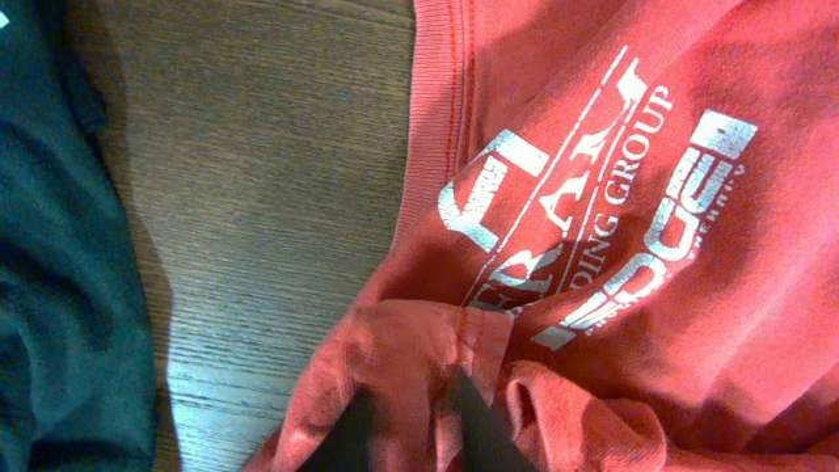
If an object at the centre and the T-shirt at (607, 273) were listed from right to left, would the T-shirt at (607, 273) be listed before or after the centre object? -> Before.
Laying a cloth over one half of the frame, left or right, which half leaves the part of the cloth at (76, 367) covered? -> Left.
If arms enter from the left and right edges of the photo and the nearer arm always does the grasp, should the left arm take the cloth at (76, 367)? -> Yes.
